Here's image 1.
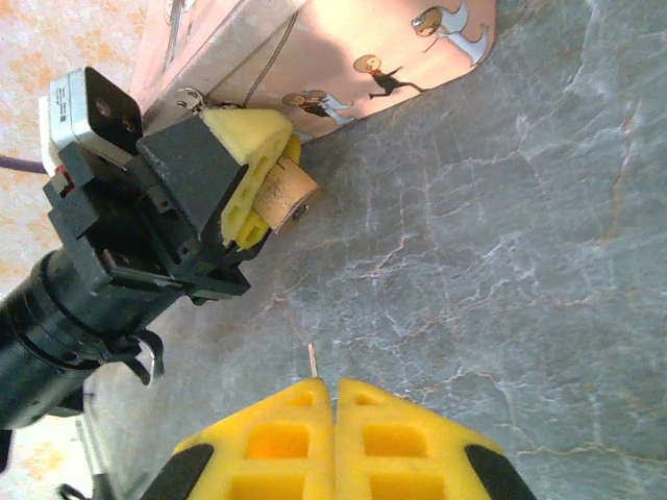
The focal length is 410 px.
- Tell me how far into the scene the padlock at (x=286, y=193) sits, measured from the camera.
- The depth at the padlock at (x=286, y=193) is 0.186 meters.
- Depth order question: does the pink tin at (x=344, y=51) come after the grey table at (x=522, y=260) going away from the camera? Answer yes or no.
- Yes.
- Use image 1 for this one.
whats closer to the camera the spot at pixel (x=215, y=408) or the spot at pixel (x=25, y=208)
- Between the spot at pixel (x=215, y=408) and the spot at pixel (x=25, y=208), the one more in the foreground is the spot at pixel (x=215, y=408).
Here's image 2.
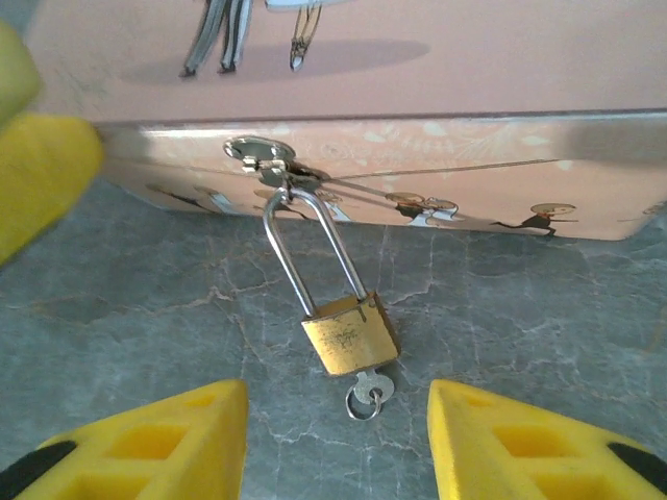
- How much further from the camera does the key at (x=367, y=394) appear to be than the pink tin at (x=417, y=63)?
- From the viewpoint, the key at (x=367, y=394) is farther than the pink tin at (x=417, y=63) by approximately 0.064 meters.
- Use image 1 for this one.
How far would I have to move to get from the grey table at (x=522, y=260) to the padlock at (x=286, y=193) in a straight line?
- The distance of the grey table at (x=522, y=260) from the padlock at (x=286, y=193) is about 0.104 meters.
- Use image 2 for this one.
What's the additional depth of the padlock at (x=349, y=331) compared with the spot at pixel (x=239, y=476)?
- Relative to the camera, the padlock at (x=349, y=331) is deeper than the spot at pixel (x=239, y=476) by 0.059 meters.
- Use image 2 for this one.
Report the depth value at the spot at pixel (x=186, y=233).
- From where the picture was taken, the spot at pixel (x=186, y=233) is about 0.219 meters away.
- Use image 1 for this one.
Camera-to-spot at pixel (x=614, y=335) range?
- From where the picture was taken, the spot at pixel (x=614, y=335) is about 0.110 meters away.
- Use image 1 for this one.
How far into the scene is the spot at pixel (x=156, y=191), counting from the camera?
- The depth of the spot at pixel (x=156, y=191) is 0.183 meters.
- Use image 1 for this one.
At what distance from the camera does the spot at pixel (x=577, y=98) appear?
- The photo places the spot at pixel (x=577, y=98) at a depth of 0.129 meters.
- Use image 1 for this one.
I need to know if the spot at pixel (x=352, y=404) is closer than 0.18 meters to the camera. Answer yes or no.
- Yes.
